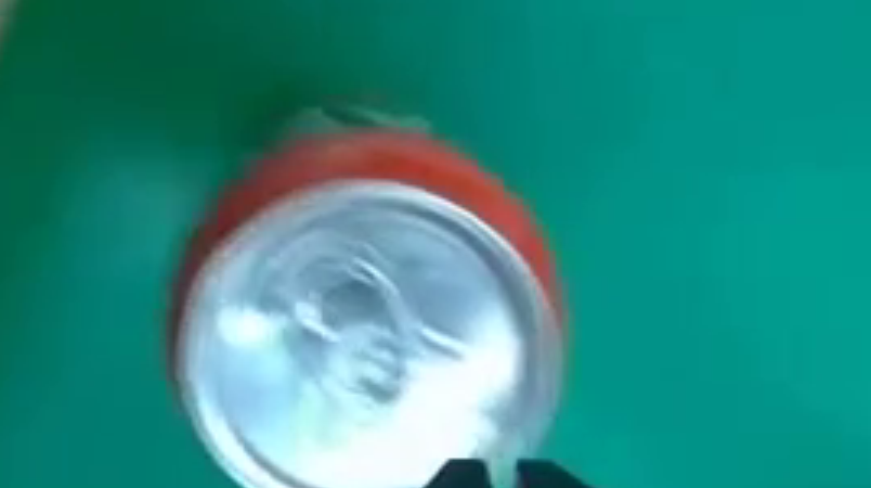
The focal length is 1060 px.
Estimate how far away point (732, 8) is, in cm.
26.9
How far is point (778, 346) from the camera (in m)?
0.298
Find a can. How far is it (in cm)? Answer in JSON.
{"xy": [359, 366], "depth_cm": 16.2}
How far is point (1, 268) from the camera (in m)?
0.275
